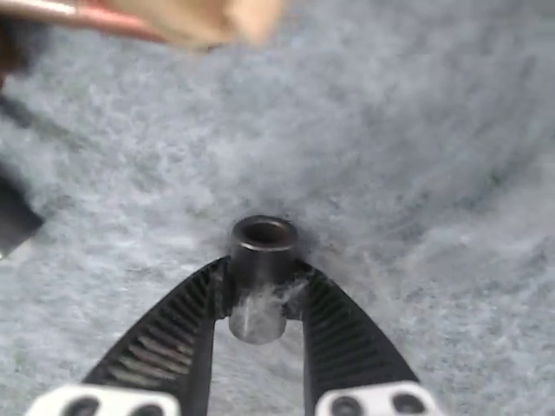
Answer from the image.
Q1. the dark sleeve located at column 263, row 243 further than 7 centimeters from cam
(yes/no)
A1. Yes.

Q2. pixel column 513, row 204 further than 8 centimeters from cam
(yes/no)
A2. Yes.

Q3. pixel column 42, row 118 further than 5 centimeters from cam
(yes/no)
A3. Yes.

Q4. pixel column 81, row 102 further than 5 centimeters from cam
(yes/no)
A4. Yes.

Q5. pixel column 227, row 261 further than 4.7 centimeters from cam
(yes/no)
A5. Yes.

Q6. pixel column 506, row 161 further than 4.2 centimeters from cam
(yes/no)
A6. Yes.

